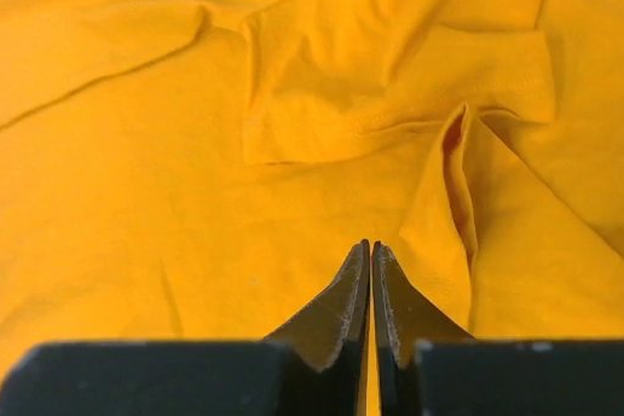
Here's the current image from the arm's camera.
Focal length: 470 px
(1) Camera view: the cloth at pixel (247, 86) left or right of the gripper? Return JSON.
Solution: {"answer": "left"}
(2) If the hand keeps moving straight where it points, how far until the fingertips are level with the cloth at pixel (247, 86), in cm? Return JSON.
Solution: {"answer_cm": 13.6}
